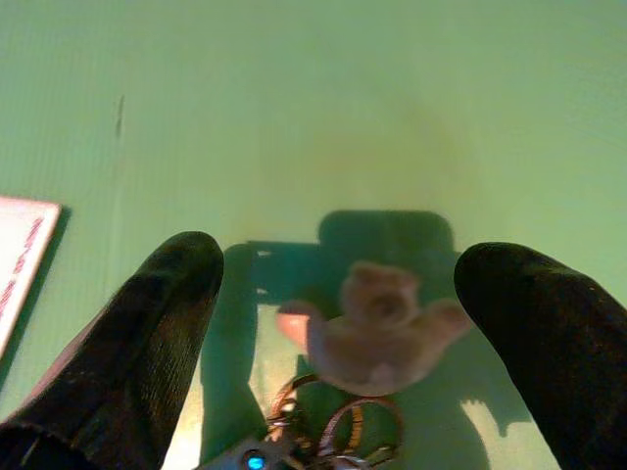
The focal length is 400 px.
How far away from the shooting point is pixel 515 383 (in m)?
0.084

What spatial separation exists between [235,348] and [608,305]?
0.093 m

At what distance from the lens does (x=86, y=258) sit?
5.08 inches

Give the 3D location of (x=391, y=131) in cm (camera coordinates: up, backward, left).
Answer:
(3.7, -14.4, -2.8)

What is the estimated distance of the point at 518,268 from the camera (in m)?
0.080

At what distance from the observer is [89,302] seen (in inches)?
4.87

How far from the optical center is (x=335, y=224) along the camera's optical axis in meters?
0.132

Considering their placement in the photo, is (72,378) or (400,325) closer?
(72,378)

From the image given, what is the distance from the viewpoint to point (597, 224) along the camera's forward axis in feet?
0.428

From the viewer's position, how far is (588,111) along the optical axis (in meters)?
0.147

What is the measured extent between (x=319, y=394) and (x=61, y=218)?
0.342ft

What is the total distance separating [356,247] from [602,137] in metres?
0.100

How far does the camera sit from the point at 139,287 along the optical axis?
7.0 centimetres

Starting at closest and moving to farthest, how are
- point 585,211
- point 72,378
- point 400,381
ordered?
point 72,378 < point 400,381 < point 585,211

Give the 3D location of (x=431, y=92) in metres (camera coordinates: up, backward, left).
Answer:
(0.054, -0.150, -0.045)

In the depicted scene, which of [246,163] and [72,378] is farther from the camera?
[246,163]

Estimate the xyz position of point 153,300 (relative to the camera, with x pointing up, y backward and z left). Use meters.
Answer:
(-0.011, -0.067, 0.027)

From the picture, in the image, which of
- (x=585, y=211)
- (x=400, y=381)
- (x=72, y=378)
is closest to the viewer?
(x=72, y=378)

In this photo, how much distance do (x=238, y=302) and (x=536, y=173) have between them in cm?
11.1

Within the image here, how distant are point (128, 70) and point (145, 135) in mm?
34

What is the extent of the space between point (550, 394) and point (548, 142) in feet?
0.338

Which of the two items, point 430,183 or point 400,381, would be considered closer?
point 400,381

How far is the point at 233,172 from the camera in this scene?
5.49 inches
